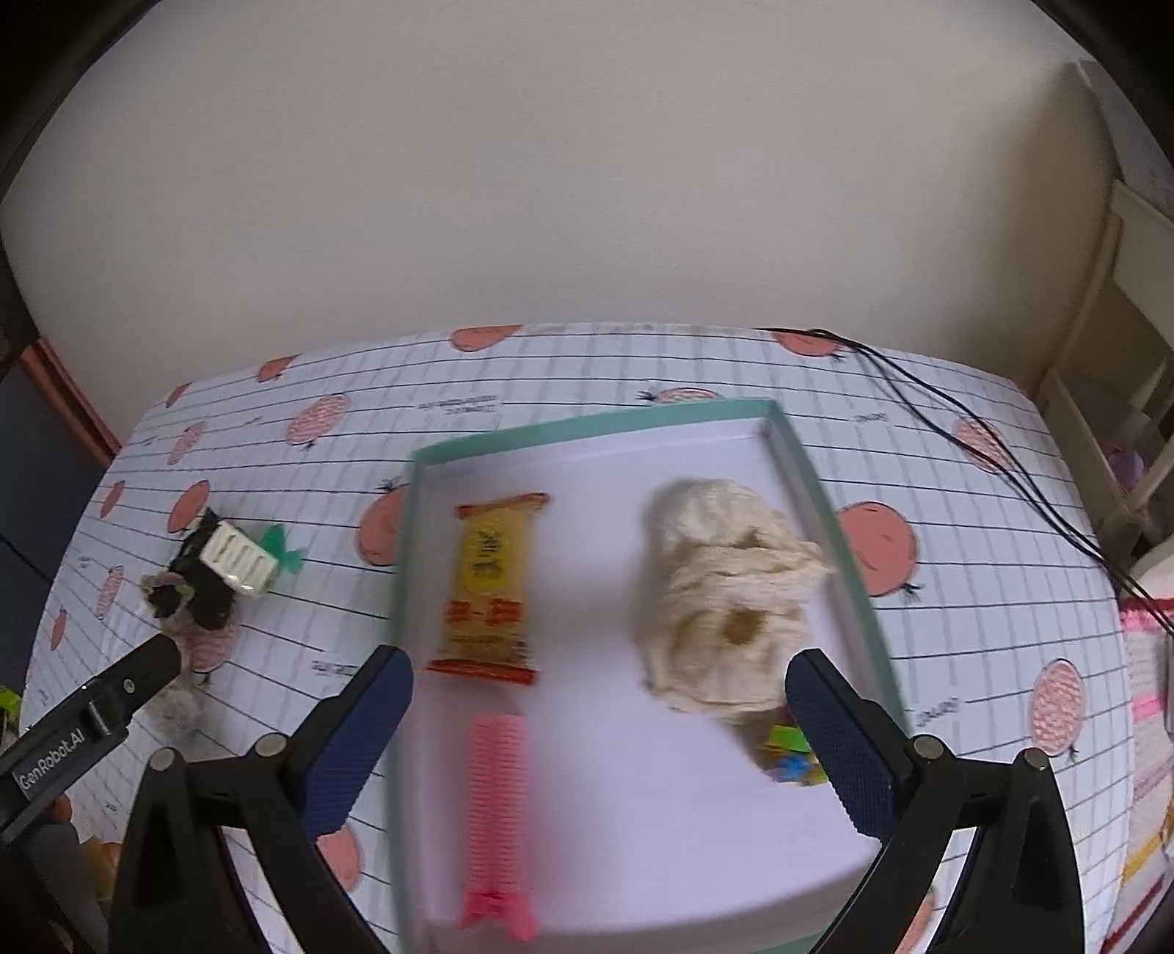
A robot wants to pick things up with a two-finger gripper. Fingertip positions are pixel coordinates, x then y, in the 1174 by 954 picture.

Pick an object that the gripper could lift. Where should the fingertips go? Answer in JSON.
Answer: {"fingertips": [[446, 591], [555, 591]]}

